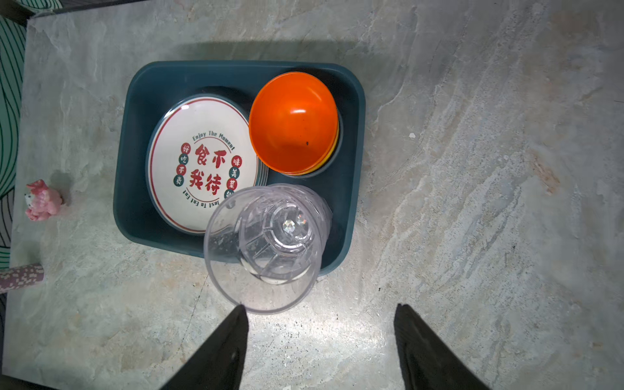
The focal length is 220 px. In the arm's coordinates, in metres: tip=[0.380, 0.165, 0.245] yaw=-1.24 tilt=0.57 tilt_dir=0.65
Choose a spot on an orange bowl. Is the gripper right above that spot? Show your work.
Orange bowl: pixel (293, 115)
Spot straight below the gripper: (346, 248)
Offset right in the picture ~ -0.068 m
Offset up in the picture ~ 0.157 m
Picture right, in the arm's axes = (cos(yaw), sin(yaw)) = (cos(-1.24), sin(-1.24)) = (0.325, -0.946)
Picture up, in the arm's axes = (-sin(yaw), cos(yaw)) = (0.946, 0.325)
Move = offset right * picture right + offset up * picture up = -0.068 * (0.325, -0.946) + 0.157 * (0.946, 0.325) = (0.126, 0.115) m
Goal = tip + move = (0.380, 0.165) + (0.126, 0.115) = (0.506, 0.280) m
Distance to move = sqrt(0.126**2 + 0.115**2) = 0.171 m
Lined up (within 0.02 m)? 0.171 >= 0.02, so no
